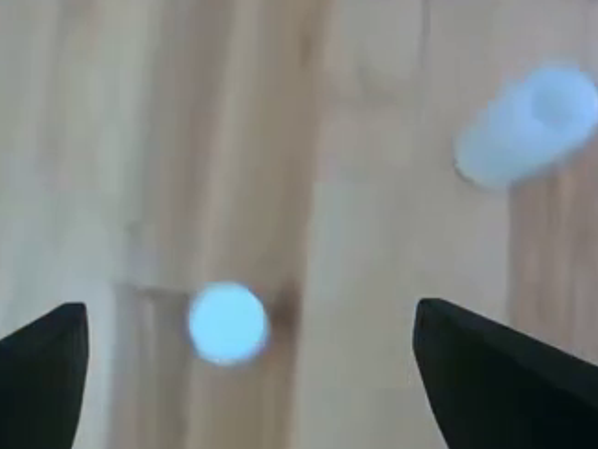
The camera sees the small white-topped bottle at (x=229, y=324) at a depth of 200 mm.
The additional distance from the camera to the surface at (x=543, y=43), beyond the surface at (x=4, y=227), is 44 mm.
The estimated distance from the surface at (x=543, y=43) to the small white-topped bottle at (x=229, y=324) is 207 mm.
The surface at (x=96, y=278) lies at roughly 257 mm from the camera.
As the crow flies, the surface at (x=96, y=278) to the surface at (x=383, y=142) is 145 mm.
